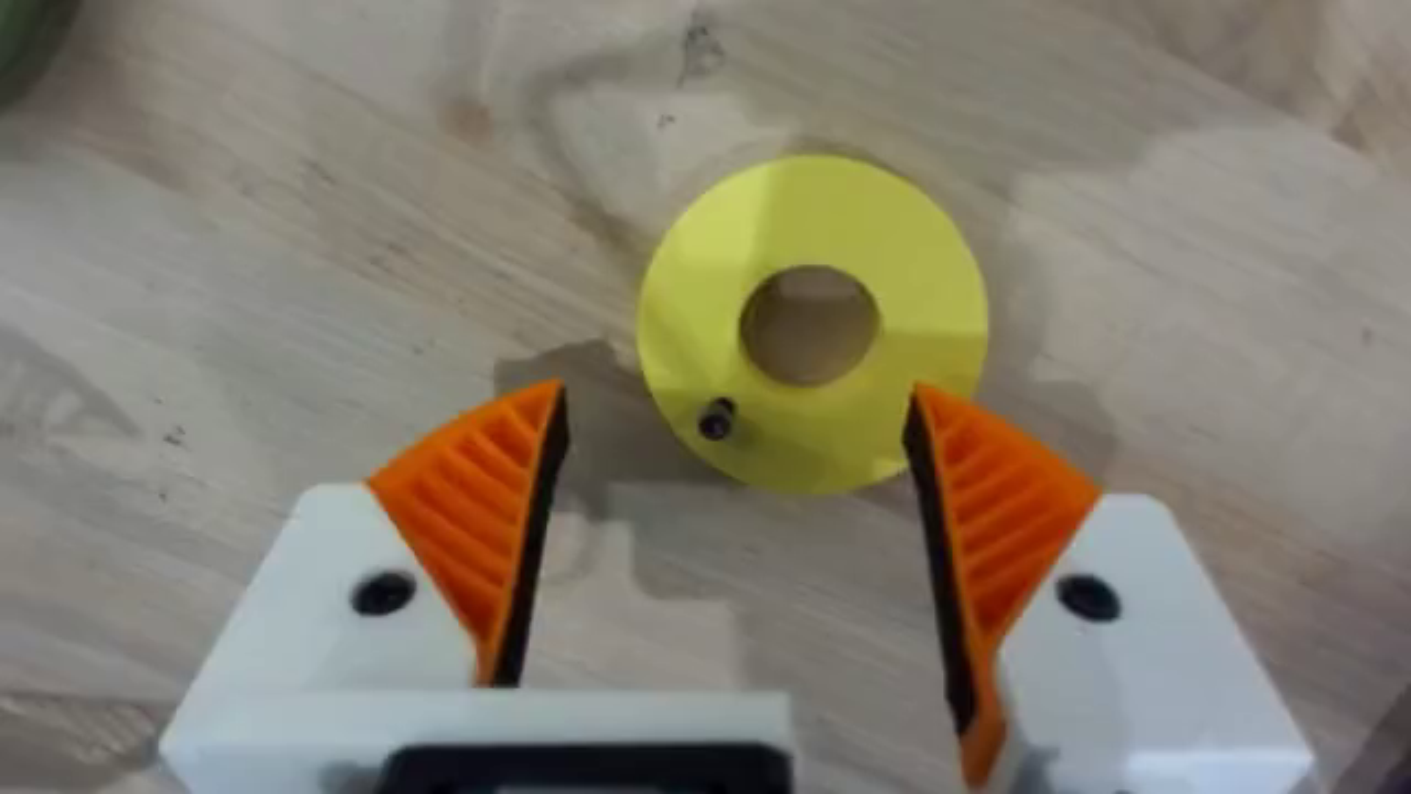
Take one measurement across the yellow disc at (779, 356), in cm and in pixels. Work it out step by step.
Actual span ≈ 9.0 cm
Endpoints: (695, 452), (923, 194)
Span in pixels = √((923 − 695)² + (452 − 194)²) = 344 px
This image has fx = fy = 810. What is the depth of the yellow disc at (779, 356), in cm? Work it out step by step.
Distance = focal length × actual span / span in pixels = 810 × 9.0 / 344 = 21.2 cm
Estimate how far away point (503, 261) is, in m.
0.225
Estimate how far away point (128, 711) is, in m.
0.271
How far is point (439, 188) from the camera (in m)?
0.220
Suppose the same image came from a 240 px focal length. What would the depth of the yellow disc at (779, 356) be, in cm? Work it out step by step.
Distance = focal length × actual span / span in pixels = 240 × 9.0 / 344 = 6.3 cm
